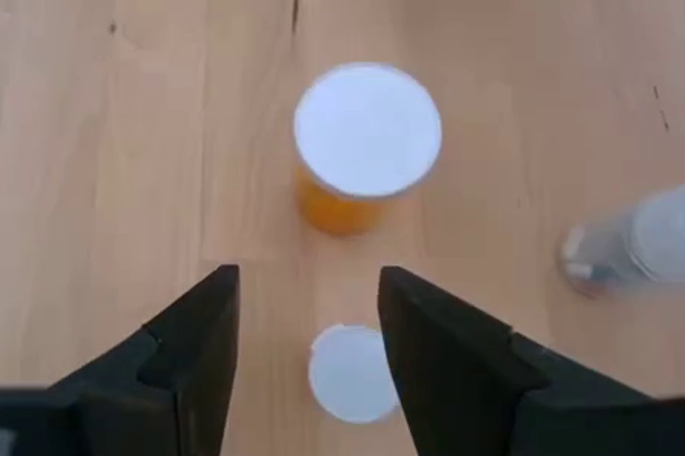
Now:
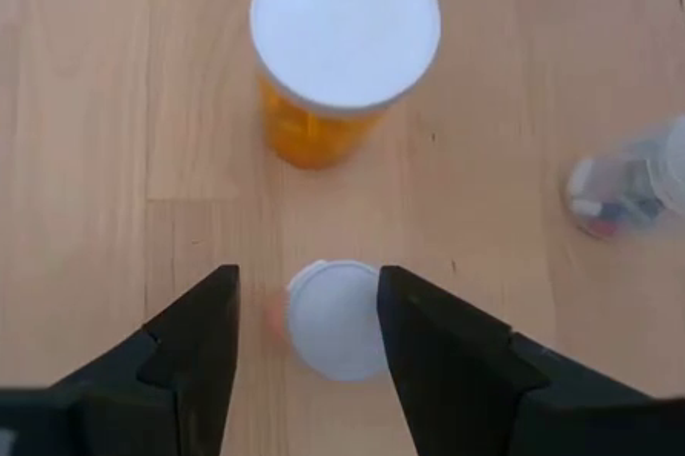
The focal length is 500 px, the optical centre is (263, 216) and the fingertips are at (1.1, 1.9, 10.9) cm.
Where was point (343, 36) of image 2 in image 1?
[365, 142]
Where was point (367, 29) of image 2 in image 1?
[384, 138]
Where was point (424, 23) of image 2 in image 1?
[428, 132]
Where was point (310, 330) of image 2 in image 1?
[328, 377]
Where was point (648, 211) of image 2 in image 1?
[630, 273]
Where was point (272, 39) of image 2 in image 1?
[313, 145]
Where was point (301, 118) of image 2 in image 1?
[331, 201]
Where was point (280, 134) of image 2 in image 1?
[314, 211]
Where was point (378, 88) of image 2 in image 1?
[393, 183]
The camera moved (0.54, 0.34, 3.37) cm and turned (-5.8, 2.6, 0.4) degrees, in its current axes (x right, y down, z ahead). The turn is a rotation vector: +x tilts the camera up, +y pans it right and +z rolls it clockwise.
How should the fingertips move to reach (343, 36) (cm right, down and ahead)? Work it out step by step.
Match in image 1: (365, 142)
Lens distortion: small
Without the rotation = (365, 142) rotated by (5.8, -2.6, -0.4) degrees = (343, 89)
Disparity in y = 89 − 36 = 53 px
Pixels from centre = 89 − 216 = -127 px
Depth = (focal length × move down − pixels from centre × move ahead) ÷ disparity = (500 × 0.34 − (-127) × 3.37) ÷ 53 = (170 − (-427.99)) ÷ 53 = 597.99 ÷ 53 = 11.3 cm
Right of the camera = (x − centre x) × depth ÷ focal length = (343 − 263) × 11.3 ÷ 500 = 1.8 cm
Down from the camera = (y − centre y) × depth ÷ focal length = (36 − 216) × 11.3 ÷ 500 = -4.1 cm
From the fingertips = (right, down, depth) − fingertips = (1.8, -4.1, 11.3) − (1.1, 1.9, 10.9) = (0.7, -6.0, 0.4) cm
Between the fingers? no
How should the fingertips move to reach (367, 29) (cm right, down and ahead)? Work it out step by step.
Match in image 1: (384, 138)
Lens distortion: small
Without the rotation = (384, 138) rotated by (5.8, -2.6, -0.4) degrees = (362, 85)
Disparity in y = 85 − 29 = 56 px
Pixels from centre = 85 − 216 = -131 px
Depth = (focal length × move down − pixels from centre × move ahead) ÷ disparity = (500 × 0.34 − (-131) × 3.37) ÷ 56 = (170 − (-441.47)) ÷ 56 = 611.47 ÷ 56 = 10.9 cm
Right of the camera = (x − centre x) × depth ÷ focal length = (367 − 263) × 10.9 ÷ 500 = 2.3 cm
Down from the camera = (y − centre y) × depth ÷ focal length = (29 − 216) × 10.9 ÷ 500 = -4.1 cm
From the fingertips = (right, down, depth) − fingertips = (2.3, -4.1, 10.9) − (1.1, 1.9, 10.9) = (1.2, -6.0, 0.0) cm
Between the fingers? no
